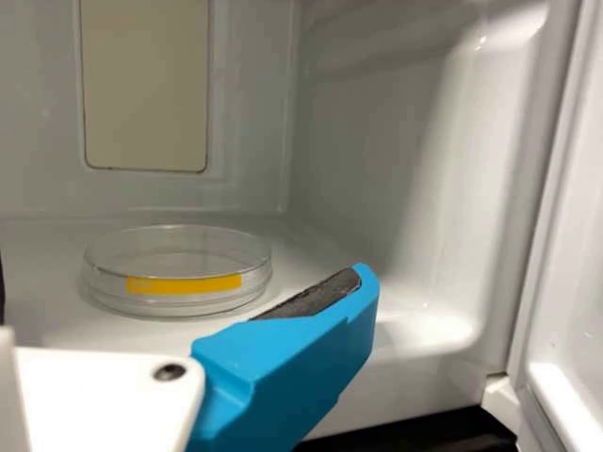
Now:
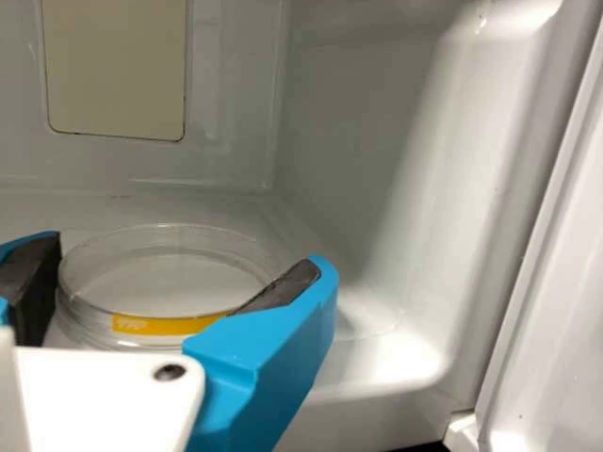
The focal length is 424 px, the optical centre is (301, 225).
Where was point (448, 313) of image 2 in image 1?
[474, 286]
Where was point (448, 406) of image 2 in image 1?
[482, 371]
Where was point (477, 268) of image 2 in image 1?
[496, 243]
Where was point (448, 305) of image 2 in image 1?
[472, 279]
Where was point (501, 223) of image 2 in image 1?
[513, 201]
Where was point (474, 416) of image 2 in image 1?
[507, 377]
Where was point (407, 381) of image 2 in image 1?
[445, 349]
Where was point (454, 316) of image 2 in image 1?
[480, 288]
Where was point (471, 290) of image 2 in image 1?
[493, 263]
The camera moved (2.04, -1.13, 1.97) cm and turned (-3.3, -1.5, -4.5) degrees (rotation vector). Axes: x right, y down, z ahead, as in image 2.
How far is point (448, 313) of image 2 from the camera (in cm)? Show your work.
Same point in image 1: (474, 286)
Lens distortion: small
Corrected for the turn = (474, 286) rotated by (3.3, 1.5, 4.5) degrees = (481, 276)
Parallax in y = 276 − 313 = -37 px
Pixels from centre = 276 − 225 = 51 px
Depth = (focal length × move down − pixels from centre × move ahead) / parallax = (424 × (-1.13) − 51 × 1.97) / (-37) = (-479.12 − 100.47) / (-37) = -579.59 / (-37) = 15.7 cm
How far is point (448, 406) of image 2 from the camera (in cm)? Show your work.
Same point in image 1: (482, 371)
Lens distortion: small
Corrected for the turn = (482, 371) rotated by (3.3, 1.5, 4.5) degrees = (481, 360)
Parallax in y = 360 − 406 = -46 px
Pixels from centre = 360 − 225 = 135 px
Depth = (focal length × move down − pixels from centre × move ahead) / parallax = (424 × (-1.13) − 135 × 1.97) / (-46) = (-479.12 − 265.95) / (-46) = -745.07 / (-46) = 16.2 cm
